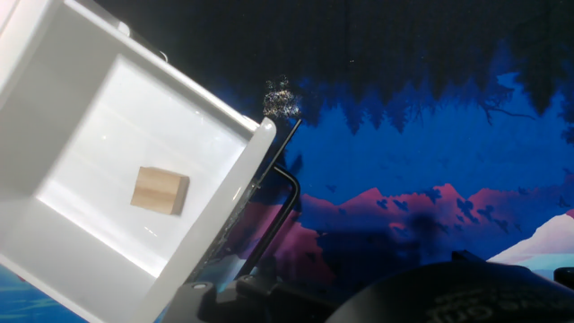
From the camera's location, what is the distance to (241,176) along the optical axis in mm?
244

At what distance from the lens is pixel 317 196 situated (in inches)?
16.94

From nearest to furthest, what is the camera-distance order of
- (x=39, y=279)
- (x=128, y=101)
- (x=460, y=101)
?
(x=39, y=279) < (x=128, y=101) < (x=460, y=101)

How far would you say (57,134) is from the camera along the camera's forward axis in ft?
1.052

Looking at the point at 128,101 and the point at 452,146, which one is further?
the point at 452,146

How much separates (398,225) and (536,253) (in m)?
0.149

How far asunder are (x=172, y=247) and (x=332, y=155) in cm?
18.7

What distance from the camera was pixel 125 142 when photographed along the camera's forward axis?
32.7 cm

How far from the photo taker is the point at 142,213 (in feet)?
1.079

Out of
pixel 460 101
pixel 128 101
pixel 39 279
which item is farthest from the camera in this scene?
pixel 460 101

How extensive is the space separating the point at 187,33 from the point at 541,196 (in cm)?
41.1

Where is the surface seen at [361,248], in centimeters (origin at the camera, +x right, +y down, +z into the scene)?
(7.4, 9.0, 43.2)

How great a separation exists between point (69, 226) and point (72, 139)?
0.069 metres

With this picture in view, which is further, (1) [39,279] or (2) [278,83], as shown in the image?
(2) [278,83]

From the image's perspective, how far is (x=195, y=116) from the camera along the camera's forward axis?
321mm

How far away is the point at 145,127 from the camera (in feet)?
1.068

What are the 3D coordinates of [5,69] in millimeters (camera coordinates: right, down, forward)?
(-185, -60, 262)

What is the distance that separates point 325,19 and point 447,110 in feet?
0.527

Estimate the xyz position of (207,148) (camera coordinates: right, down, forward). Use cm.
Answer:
(-6.8, -1.2, 32.4)

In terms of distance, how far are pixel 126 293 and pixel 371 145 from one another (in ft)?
0.883

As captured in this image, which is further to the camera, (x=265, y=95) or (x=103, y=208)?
(x=265, y=95)

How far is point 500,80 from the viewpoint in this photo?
1.401 ft

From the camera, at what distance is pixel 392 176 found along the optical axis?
429 mm
